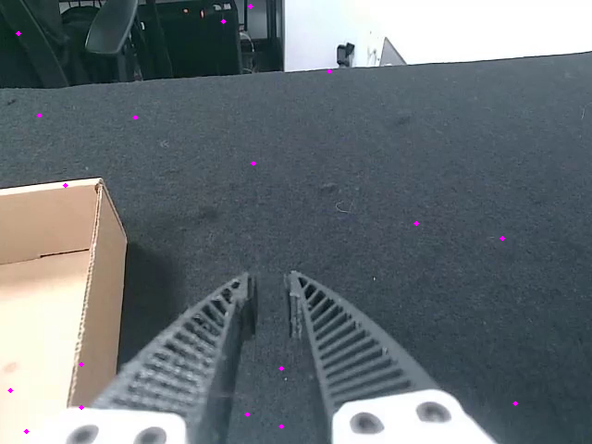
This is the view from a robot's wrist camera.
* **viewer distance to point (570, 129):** 13 inches
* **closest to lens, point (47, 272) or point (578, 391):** point (578, 391)
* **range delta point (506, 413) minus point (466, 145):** -5 inches
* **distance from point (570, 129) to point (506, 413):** 9 inches
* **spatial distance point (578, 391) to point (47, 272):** 11 inches
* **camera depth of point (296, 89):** 14 inches
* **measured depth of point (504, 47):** 32 inches
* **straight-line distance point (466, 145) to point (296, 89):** 6 inches
